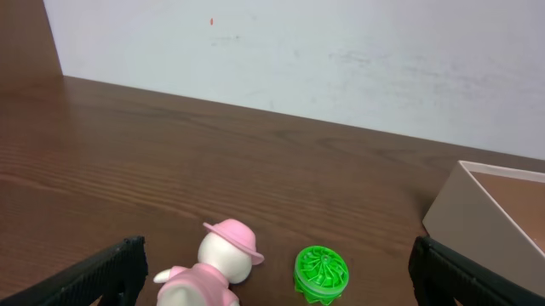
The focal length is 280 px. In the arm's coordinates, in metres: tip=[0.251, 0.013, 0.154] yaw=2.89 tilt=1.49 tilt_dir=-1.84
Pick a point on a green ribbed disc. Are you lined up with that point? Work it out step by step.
Green ribbed disc: pixel (321, 274)
Going straight down, the gripper lands: below the picture
Error right in the picture: about 0.064 m
Error up in the picture: about 0.095 m
Picture right, in the arm's axes = (cos(yaw), sin(yaw)) = (cos(2.89), sin(2.89)) = (-0.969, 0.249)
Picture up, in the arm's axes = (-sin(yaw), cos(yaw)) = (-0.249, -0.969)
Move = error right * picture right + error up * picture up = 0.064 * (-0.969, 0.249) + 0.095 * (-0.249, -0.969) = (-0.086, -0.076) m
Target = tip + move = (0.251, 0.013) + (-0.086, -0.076) = (0.165, -0.063) m
Distance to move = sqrt((-0.086)^2 + (-0.076)^2) = 0.115 m
Lined up (within 0.02 m)? 0.115 >= 0.02, so no
